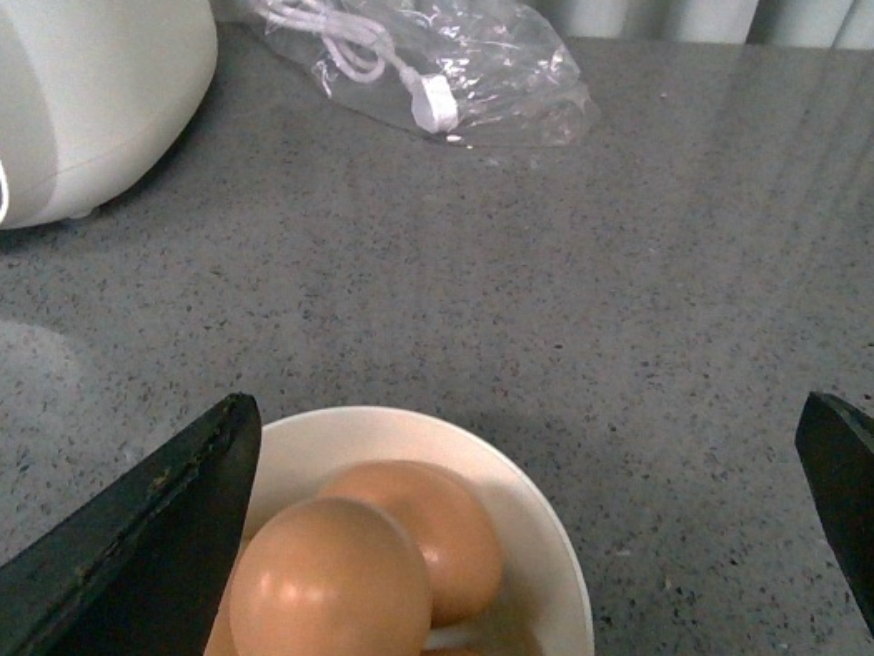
Question: What is the forward (approach-axis) distance from the jaw tips to the egg located at <432, 498>?
Answer: about 1.9 inches

Question: What is the forward (approach-axis) distance from the jaw tips to the white bowl located at <538, 615>?
Answer: about 1.0 inches

Question: Tell me the sideways offset of the white bowl located at <538, 615> relative to the end effector.
Answer: right by 0.4 inches

Question: Which side of the fingers is the egg located at <432, 498> on, and how far over?
Answer: left by 0.7 inches

